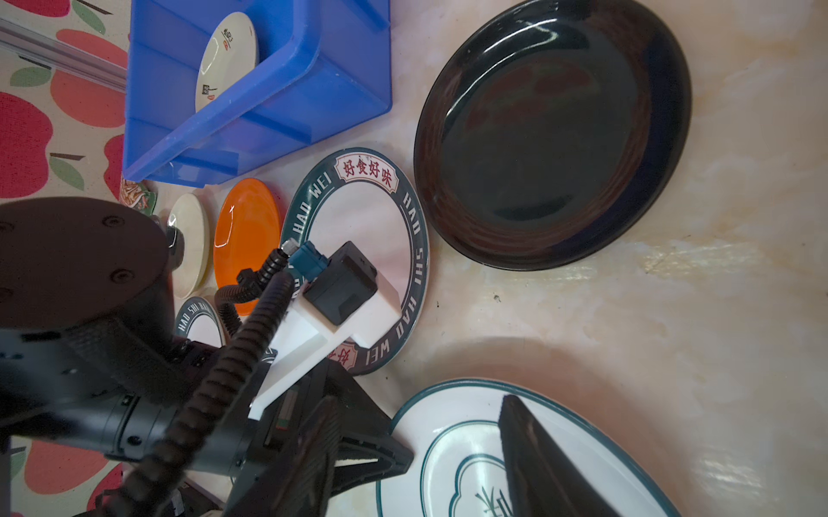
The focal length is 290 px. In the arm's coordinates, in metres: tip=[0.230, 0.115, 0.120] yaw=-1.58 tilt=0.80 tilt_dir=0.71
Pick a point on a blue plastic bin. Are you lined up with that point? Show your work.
Blue plastic bin: at (317, 87)
Spot straight below the gripper: (511, 346)
Error right in the picture ~ -0.112 m
Error up in the picture ~ 0.169 m
Picture right, in the arm's axes = (cos(yaw), sin(yaw)) = (cos(-1.58), sin(-1.58)) = (-0.009, -1.000)
Picture up, in the arm's axes = (-sin(yaw), cos(yaw)) = (1.000, -0.009)
Move = error right * picture right + error up * picture up = -0.112 * (-0.009, -1.000) + 0.169 * (1.000, -0.009) = (0.170, 0.110) m
New position = tip + move = (0.230, 0.115) + (0.170, 0.110) = (0.400, 0.225) m
Distance to move = sqrt(0.170**2 + 0.110**2) = 0.202 m
Lined up (within 0.02 m)? 0.202 >= 0.02, so no
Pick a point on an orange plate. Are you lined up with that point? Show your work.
Orange plate: at (248, 227)
Spot straight below the gripper: (511, 346)
Error right in the picture ~ -0.314 m
Error up in the picture ~ 0.101 m
Picture right, in the arm's axes = (cos(yaw), sin(yaw)) = (cos(-1.58), sin(-1.58)) = (-0.009, -1.000)
Picture up, in the arm's axes = (-sin(yaw), cos(yaw)) = (1.000, -0.009)
Move = error right * picture right + error up * picture up = -0.314 * (-0.009, -1.000) + 0.101 * (1.000, -0.009) = (0.104, 0.313) m
New position = tip + move = (0.230, 0.115) + (0.104, 0.313) = (0.334, 0.428) m
Distance to move = sqrt(0.104**2 + 0.313**2) = 0.330 m
Lined up (within 0.02 m)? 0.330 >= 0.02, so no
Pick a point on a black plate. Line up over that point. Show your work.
Black plate: at (556, 115)
Spot straight below the gripper: (511, 346)
Error right in the picture ~ 0.033 m
Error up in the picture ~ 0.131 m
Picture right, in the arm's axes = (cos(yaw), sin(yaw)) = (cos(-1.58), sin(-1.58)) = (-0.009, -1.000)
Picture up, in the arm's axes = (-sin(yaw), cos(yaw)) = (1.000, -0.009)
Move = error right * picture right + error up * picture up = 0.033 * (-0.009, -1.000) + 0.131 * (1.000, -0.009) = (0.131, -0.034) m
New position = tip + move = (0.230, 0.115) + (0.131, -0.034) = (0.361, 0.081) m
Distance to move = sqrt(0.131**2 + (-0.034)**2) = 0.135 m
Lined up already (within 0.02 m)? 0.135 >= 0.02, so no
